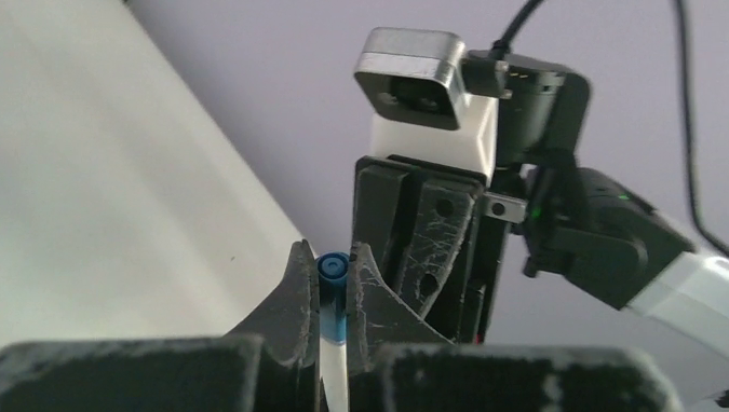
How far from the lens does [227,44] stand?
72.2 cm

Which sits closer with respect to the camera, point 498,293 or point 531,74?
point 531,74

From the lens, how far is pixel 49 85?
18.60 inches

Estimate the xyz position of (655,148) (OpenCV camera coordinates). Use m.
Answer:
(0.368, -0.074, 0.601)

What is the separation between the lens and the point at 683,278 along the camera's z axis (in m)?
0.282

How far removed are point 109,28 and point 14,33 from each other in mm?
163

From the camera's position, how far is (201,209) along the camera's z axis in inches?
21.74

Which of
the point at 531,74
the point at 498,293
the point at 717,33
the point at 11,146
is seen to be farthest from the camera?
the point at 498,293

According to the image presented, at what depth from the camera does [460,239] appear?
0.649 ft

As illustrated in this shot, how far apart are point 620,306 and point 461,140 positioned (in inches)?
6.36

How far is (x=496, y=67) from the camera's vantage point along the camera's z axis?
0.186m

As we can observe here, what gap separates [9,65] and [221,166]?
26.8cm

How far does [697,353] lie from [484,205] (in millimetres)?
603

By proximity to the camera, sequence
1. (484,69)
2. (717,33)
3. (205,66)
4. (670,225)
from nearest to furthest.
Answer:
(484,69) < (670,225) < (717,33) < (205,66)

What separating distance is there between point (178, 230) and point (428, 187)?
376 millimetres

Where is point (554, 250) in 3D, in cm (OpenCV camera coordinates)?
(11.0, 2.6, 27.5)

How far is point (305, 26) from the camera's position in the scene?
685mm

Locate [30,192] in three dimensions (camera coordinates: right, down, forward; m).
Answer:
(-0.287, -0.012, 0.383)

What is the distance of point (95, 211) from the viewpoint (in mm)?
425

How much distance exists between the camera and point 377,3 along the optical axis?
65.1 cm

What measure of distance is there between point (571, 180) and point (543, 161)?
21 millimetres

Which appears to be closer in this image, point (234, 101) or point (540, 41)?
point (540, 41)

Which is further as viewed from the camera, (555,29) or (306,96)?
(306,96)
